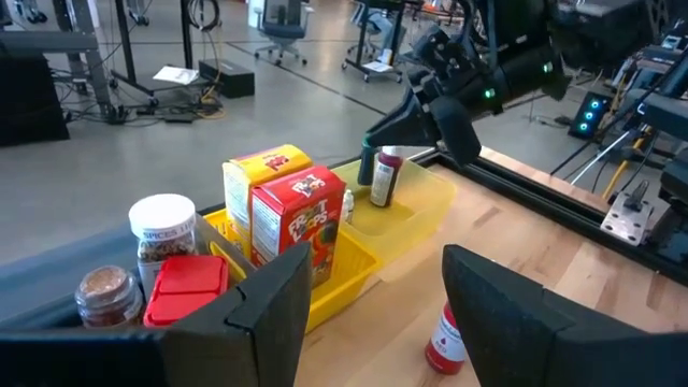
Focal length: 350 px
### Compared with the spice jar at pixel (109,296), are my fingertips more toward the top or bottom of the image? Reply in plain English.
The fingertips are closer to the top edge than the spice jar at pixel (109,296).

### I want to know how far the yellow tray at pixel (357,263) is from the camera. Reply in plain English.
The depth is 34.3 cm.

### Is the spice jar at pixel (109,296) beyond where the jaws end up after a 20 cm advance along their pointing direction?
No.

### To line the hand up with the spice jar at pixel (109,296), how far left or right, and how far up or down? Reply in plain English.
Go 18.1 cm to the left and 9.6 cm down.

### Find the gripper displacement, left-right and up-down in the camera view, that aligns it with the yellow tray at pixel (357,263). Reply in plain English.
That's 0.1 cm to the left and 12.4 cm down.

